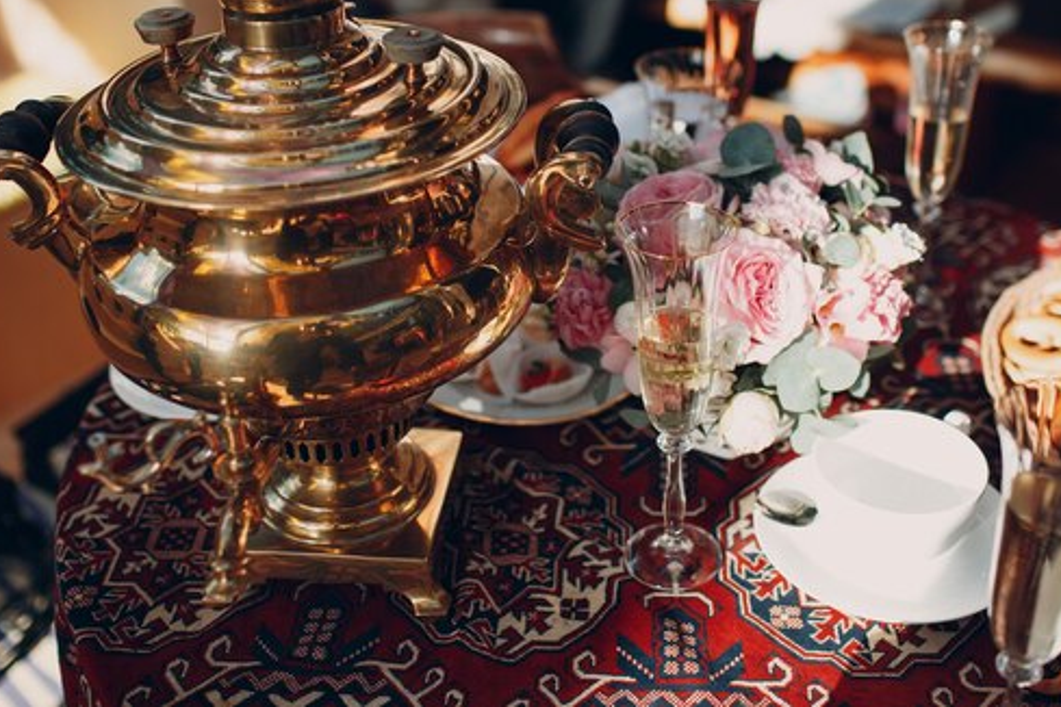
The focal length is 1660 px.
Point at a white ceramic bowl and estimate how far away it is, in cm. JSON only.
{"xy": [897, 482], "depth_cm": 92.0}
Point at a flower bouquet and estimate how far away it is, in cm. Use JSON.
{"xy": [767, 274], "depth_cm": 92.1}
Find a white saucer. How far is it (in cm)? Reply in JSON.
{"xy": [901, 575], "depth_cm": 88.0}
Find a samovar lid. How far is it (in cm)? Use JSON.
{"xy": [283, 76], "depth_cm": 83.6}
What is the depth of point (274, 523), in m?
0.925
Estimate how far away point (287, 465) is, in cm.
95.4
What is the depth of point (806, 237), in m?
0.968
